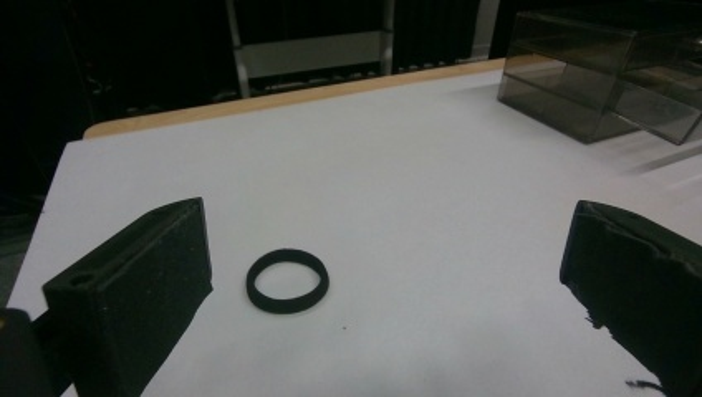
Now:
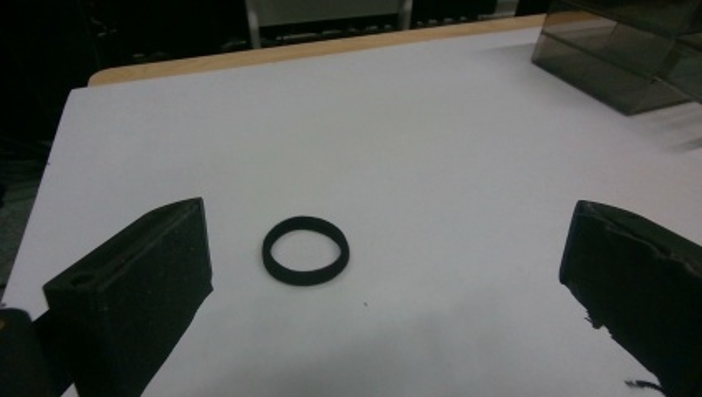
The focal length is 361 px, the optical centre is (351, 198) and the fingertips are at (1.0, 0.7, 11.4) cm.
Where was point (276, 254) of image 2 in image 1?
[259, 285]
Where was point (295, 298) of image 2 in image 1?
[276, 325]
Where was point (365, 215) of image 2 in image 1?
[343, 246]
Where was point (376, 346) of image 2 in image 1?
[355, 367]
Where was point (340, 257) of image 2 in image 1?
[320, 285]
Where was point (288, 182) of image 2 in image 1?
[272, 218]
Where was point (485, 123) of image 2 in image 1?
[457, 156]
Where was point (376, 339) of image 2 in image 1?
[355, 361]
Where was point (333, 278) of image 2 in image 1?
[313, 306]
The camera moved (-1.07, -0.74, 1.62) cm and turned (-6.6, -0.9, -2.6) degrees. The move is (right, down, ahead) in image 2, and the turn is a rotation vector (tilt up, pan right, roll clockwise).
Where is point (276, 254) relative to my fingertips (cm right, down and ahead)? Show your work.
Same point in image 1: (259, 285)
Lens distortion: small
Without the rotation = (259, 285) rotated by (6.6, 0.9, 2.6) degrees = (264, 238)
Shift in y = 238 - 254 = -16 px
Pixels from centre = 238 - 198 = 40 px
Depth = (focal length · move down - pixels from centre · move ahead) / shift = (361 · (-0.74) - 40 · 1.62) / (-16) = (-267.14 - 64.8) / (-16) = -331.94 / (-16) = 20.7 cm
Right of the camera = (x - centre x) · depth / focal length = (276 - 351) · 20.7 / 361 = -4.3 cm
Down from the camera = (y - centre y) · depth / focal length = (254 - 198) · 20.7 / 361 = 3.2 cm
Offset = (right, down, depth) - fingertips = (-4.3, 3.2, 20.7) - (1.0, 0.7, 11.4) = (-5.3, 2.5, 9.3) cm
Between the fingers? no
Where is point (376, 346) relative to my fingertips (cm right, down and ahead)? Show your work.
Same point in image 1: (355, 367)
Lens distortion: small
Without the rotation = (355, 367) rotated by (6.6, 0.9, 2.6) degrees = (354, 319)
Shift in y = 319 - 346 = -27 px
Pixels from centre = 319 - 198 = 121 px
Depth = (focal length · move down - pixels from centre · move ahead) / shift = (361 · (-0.74) - 121 · 1.62) / (-27) = (-267.14 - 196.02) / (-27) = -463.16 / (-27) = 17.2 cm
Right of the camera = (x - centre x) · depth / focal length = (376 - 351) · 17.2 / 361 = 1.2 cm
Down from the camera = (y - centre y) · depth / focal length = (346 - 198) · 17.2 / 361 = 7.1 cm
Offset = (right, down, depth) - fingertips = (1.2, 7.1, 17.2) - (1.0, 0.7, 11.4) = (0.2, 6.4, 5.8) cm
Between the fingers? no
